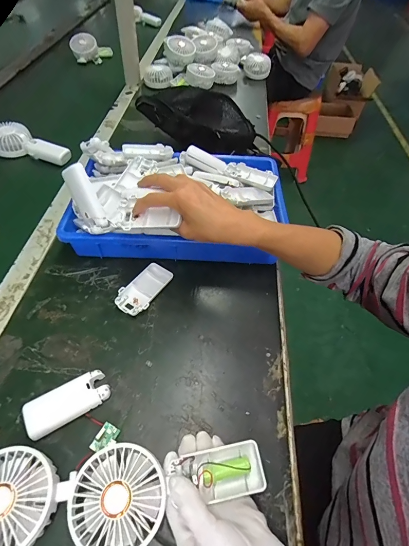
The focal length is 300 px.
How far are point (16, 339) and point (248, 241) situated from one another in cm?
34.5

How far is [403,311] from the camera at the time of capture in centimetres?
30.9

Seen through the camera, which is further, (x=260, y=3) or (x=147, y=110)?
(x=260, y=3)

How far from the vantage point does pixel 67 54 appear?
3.658 feet

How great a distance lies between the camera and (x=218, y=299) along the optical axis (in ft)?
1.535

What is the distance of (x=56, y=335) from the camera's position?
420mm

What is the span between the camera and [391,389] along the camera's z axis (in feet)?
3.699

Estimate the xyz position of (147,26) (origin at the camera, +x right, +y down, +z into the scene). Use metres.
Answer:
(-0.304, -1.319, 1.589)

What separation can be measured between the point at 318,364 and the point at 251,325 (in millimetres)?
864

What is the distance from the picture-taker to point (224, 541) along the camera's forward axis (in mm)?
244

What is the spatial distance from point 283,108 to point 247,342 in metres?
1.739

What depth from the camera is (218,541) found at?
0.243 metres

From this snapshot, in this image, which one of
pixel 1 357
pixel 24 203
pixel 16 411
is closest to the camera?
pixel 16 411

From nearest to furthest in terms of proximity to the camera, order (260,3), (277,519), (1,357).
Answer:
(277,519)
(1,357)
(260,3)

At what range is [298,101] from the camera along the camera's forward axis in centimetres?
171.3

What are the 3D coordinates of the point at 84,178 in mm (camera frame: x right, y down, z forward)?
(-171, -134, 421)

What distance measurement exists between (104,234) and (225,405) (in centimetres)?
29.8

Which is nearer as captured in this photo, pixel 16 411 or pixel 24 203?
pixel 16 411

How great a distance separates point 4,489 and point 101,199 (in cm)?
37.5

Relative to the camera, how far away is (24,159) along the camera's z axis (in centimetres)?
71.8

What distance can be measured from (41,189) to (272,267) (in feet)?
1.857

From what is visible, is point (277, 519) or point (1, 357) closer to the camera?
point (277, 519)

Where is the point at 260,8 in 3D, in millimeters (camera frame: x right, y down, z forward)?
(297, -1407, 1579)
